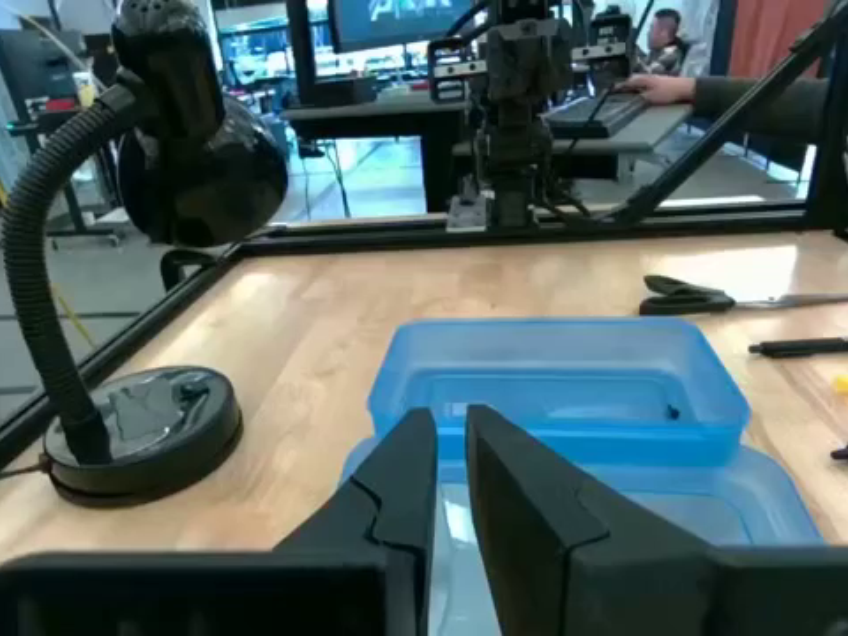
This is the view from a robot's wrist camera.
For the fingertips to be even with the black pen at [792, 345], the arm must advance 0.306 metres.
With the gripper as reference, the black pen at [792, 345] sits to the right.
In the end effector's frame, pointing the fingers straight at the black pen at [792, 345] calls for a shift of 0.296 metres right and 0.107 metres down.
